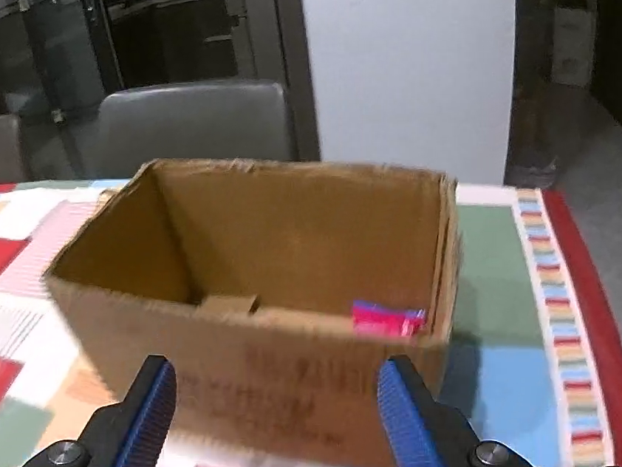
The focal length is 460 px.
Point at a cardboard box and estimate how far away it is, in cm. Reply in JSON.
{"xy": [235, 267], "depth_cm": 39.8}
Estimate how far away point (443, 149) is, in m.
1.314
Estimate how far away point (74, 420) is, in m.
0.342
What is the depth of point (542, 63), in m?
2.764
